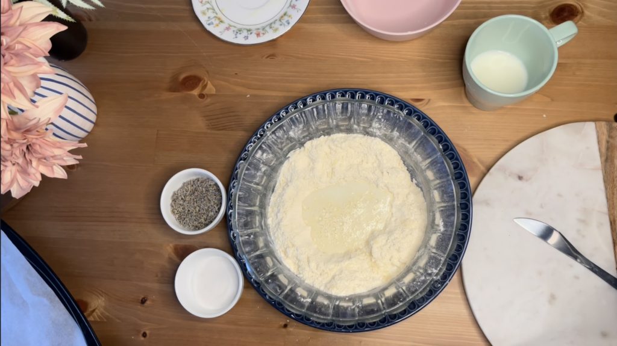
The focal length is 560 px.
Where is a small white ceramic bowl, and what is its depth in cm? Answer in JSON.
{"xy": [208, 283], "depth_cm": 61.1}
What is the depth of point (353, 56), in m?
0.643
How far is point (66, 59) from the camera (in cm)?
68.6
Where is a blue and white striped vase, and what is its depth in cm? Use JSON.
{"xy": [75, 106], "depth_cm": 61.9}
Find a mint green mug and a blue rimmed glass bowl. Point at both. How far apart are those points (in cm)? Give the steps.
Mint green mug: pixel (511, 59), depth ≈ 59.4 cm
Blue rimmed glass bowl: pixel (419, 165), depth ≈ 60.1 cm
Offset in the image plane ≈ 14.8 cm
Depth offset = 60.1 − 59.4 = 0.7 cm
Straight-line distance = √(offset in the image plane² + depth offset²) = √(14.8² + 0.7²) = 14.8 cm
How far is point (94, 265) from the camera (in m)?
0.647
